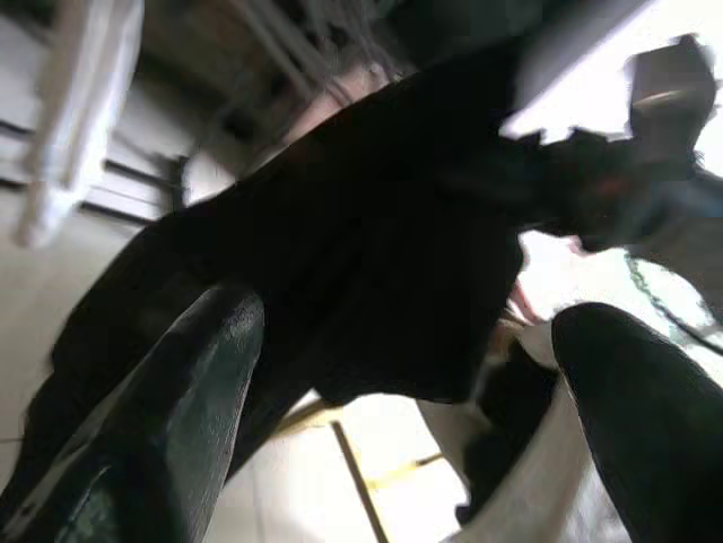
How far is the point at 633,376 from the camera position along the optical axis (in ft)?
0.253

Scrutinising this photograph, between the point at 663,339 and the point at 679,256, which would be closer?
the point at 663,339

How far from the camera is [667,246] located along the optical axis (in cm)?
27.0

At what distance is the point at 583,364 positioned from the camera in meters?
0.089

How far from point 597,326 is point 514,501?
0.631 meters

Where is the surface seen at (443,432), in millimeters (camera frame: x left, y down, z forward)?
(-132, 258, 738)

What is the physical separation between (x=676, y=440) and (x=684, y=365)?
13 mm

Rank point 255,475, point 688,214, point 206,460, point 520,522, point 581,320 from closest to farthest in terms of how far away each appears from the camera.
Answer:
point 206,460, point 581,320, point 688,214, point 520,522, point 255,475

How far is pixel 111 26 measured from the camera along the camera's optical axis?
0.530 meters

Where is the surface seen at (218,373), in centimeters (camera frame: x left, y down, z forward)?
(2.3, 1.6, 7.4)

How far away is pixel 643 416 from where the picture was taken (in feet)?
0.240

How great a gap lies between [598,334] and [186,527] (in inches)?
3.06

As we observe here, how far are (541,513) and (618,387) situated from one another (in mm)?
663

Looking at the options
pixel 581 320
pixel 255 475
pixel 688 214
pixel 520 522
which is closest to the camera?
pixel 581 320

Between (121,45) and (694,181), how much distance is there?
2.021 ft

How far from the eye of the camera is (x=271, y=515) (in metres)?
0.814

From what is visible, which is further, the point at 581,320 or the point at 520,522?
the point at 520,522

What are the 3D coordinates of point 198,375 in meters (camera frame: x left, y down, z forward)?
(0.024, 0.015, 0.066)

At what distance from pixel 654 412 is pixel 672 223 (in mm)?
237

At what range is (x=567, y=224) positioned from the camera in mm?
264

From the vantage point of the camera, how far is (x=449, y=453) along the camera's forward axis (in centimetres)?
73.3

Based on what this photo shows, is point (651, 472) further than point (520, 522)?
No

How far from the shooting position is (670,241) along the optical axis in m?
0.267
